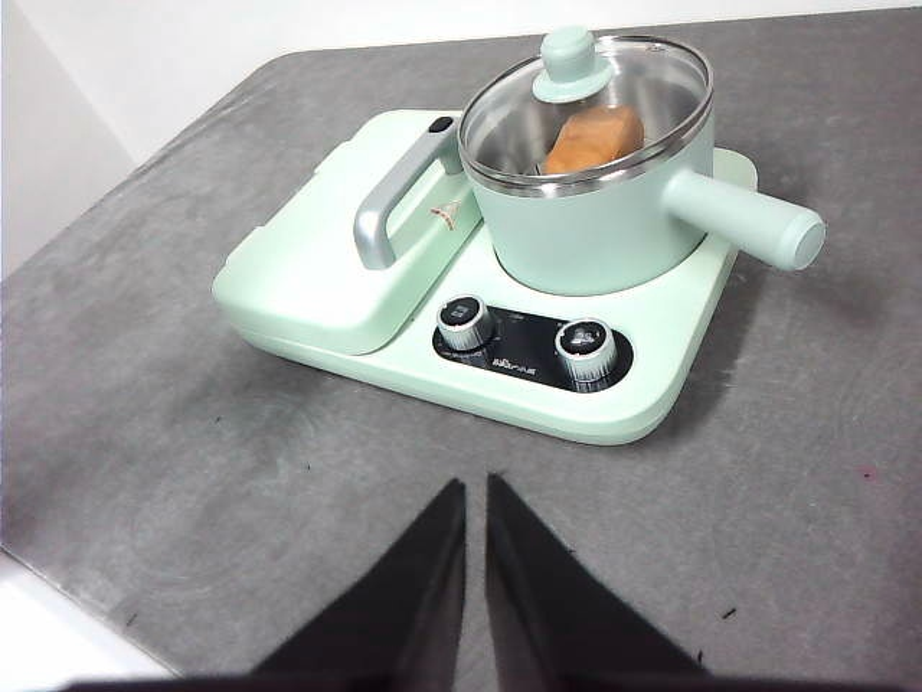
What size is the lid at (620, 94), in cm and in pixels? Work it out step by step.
Physical span ≈ 15.2 cm
Edges: (459, 148), (708, 65)
Span in pixels = √((708 - 459)² + (148 - 65)²) = 262 px
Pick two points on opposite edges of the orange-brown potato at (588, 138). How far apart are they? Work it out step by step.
Physical span ≈ 6.0 cm
Edges: (550, 151), (640, 121)
Span in pixels = √((640 - 550)² + (151 - 121)²) = 95 px
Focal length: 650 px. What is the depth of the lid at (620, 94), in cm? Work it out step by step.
Distance from the camera = focal length × physical span / span in pixels = 650 × 15.2 / 262 = 37.7 cm
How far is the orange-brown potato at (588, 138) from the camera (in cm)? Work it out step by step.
Distance from the camera = focal length × physical span / span in pixels = 650 × 6.0 / 95 = 41.1 cm
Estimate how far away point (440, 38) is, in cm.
91.5
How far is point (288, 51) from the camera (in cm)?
107.5
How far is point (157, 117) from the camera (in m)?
1.412
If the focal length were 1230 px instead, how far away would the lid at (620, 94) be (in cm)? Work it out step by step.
Distance from the camera = focal length × physical span / span in pixels = 1230 × 15.2 / 262 = 71.4 cm
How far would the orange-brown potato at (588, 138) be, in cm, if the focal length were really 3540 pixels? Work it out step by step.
Distance from the camera = focal length × physical span / span in pixels = 3540 × 6.0 / 95 = 223.6 cm
